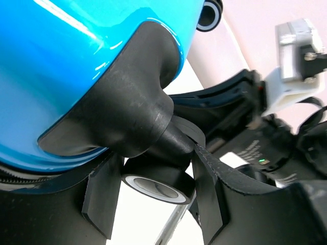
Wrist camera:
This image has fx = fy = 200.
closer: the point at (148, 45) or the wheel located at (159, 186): The point at (148, 45)
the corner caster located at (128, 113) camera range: 9.4 centimeters
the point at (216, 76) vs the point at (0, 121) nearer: The point at (0, 121)
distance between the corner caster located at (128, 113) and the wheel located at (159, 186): 6.3 centimeters
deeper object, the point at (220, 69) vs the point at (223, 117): The point at (220, 69)
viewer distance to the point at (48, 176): 11.8 centimeters
